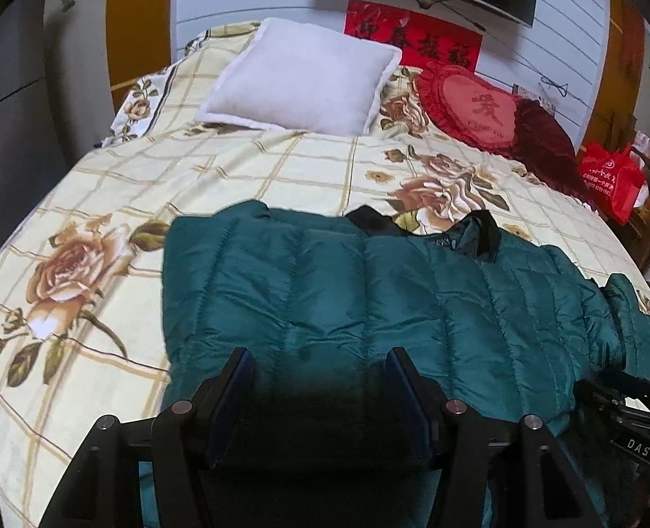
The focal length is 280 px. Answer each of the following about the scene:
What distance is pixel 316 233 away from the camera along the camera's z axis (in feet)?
0.660

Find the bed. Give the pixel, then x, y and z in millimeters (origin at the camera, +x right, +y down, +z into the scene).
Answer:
[94, 230], at (-303, -50, 271)

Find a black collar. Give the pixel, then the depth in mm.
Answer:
[485,240], 256 mm

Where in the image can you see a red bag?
[611,179]

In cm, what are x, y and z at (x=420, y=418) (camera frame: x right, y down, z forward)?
(3.0, 4.8, 7.3)

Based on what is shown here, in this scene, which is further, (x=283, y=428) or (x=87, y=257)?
(x=87, y=257)

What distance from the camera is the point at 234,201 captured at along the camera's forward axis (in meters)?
0.326

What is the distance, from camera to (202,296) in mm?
150

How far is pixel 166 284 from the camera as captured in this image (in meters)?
0.161

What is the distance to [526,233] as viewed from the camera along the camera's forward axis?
35.3cm

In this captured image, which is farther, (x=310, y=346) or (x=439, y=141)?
(x=439, y=141)

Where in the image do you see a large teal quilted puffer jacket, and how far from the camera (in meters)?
(365, 294), 0.169 meters

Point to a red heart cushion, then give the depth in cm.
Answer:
[474,107], 72.4 cm

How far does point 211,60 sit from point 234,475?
2.763 ft

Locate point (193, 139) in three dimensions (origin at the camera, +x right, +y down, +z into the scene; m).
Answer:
(-0.271, -0.264, 0.493)

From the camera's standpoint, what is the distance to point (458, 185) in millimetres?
392

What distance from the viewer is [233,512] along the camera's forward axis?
2.91 inches

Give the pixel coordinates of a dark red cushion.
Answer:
(546, 131)

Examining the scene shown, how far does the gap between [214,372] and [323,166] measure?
360 mm

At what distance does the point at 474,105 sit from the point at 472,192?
57.2 centimetres

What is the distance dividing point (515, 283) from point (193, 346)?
243 millimetres

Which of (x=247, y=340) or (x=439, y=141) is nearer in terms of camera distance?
(x=247, y=340)

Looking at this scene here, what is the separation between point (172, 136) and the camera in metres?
0.497
